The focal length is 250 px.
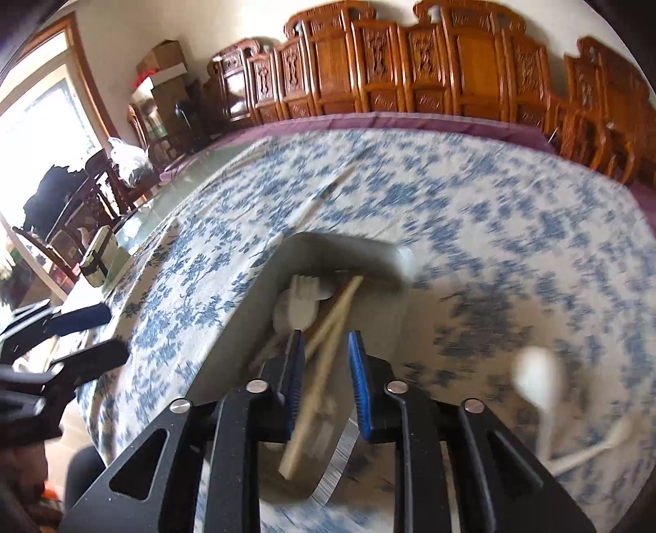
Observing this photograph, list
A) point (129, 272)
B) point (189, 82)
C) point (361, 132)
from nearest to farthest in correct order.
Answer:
point (129, 272) → point (361, 132) → point (189, 82)

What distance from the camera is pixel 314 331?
21.6 cm

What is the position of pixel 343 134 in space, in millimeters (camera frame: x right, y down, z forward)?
(41, -346, 546)

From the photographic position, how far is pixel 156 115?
3.933ft

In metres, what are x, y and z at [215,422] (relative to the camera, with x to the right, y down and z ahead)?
(-0.036, 0.047, 0.067)

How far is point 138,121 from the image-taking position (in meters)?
1.16

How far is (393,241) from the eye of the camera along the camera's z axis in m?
0.28

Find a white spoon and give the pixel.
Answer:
(537, 381)

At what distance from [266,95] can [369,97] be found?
2.135ft

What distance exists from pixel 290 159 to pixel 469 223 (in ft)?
1.30

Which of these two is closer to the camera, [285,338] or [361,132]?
[285,338]

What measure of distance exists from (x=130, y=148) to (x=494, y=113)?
2.23m

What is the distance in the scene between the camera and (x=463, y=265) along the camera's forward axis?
0.24m

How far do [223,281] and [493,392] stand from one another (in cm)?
31.4

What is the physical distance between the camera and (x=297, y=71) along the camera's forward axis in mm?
1036

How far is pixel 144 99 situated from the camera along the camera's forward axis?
43.71 inches

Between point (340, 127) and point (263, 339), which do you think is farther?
point (340, 127)

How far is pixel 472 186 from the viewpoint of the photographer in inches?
12.49
